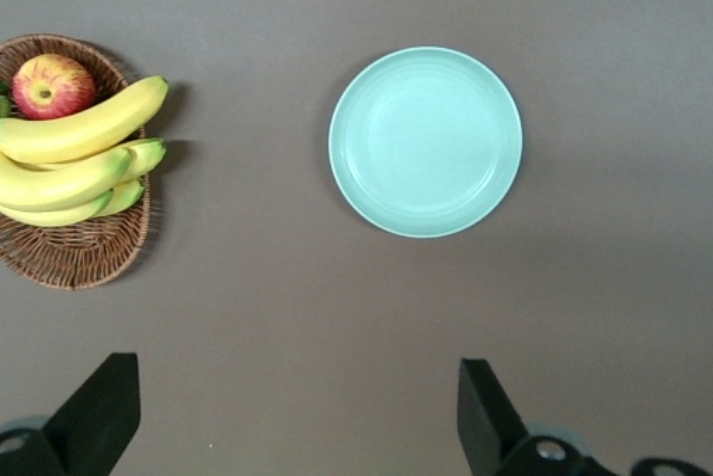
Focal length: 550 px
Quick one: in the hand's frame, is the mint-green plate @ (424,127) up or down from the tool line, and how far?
up by 85mm
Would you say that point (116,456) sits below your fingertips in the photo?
yes
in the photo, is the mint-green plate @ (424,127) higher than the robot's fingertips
yes
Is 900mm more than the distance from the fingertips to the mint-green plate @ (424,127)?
yes
